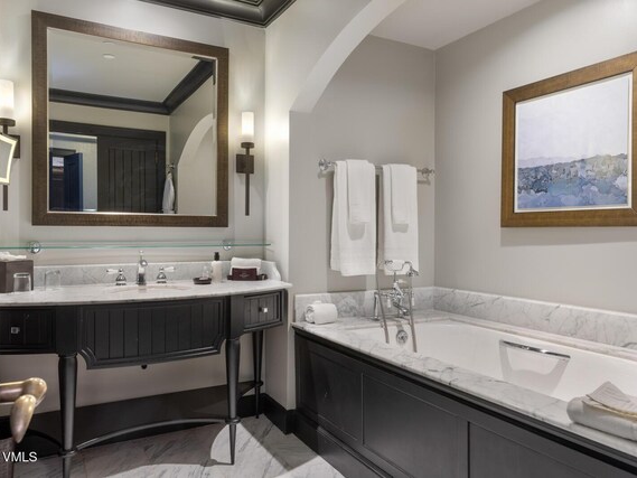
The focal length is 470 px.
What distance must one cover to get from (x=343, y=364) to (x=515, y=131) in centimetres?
170

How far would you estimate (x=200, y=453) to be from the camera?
2.45 m

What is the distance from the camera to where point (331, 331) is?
2.50m

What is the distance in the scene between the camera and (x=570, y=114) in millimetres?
2491

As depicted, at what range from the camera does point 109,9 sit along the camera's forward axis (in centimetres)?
259

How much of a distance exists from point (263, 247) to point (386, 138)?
1.10m

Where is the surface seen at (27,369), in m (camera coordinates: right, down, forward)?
(-1.50, 0.68, 2.41)

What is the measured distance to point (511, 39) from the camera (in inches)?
111

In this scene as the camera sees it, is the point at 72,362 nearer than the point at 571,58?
Yes

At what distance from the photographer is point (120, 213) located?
103 inches

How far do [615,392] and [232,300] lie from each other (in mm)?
1592

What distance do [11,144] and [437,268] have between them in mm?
2690

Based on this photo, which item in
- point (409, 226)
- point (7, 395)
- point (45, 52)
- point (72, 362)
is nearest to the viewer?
point (7, 395)

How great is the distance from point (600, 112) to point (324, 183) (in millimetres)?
1496

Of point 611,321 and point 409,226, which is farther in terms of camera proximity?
point 409,226

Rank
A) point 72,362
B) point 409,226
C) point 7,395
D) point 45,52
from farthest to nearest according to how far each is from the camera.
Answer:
point 409,226 → point 45,52 → point 72,362 → point 7,395

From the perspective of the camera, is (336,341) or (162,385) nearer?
(336,341)

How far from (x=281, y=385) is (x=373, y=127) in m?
1.74

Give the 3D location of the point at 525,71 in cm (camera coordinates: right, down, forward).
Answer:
(121, -98, 274)

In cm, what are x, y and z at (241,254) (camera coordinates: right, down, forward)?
(-49, 10, 299)

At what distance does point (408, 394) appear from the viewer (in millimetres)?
1873

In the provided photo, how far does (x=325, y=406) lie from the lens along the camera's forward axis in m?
2.45

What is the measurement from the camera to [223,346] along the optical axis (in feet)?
9.42
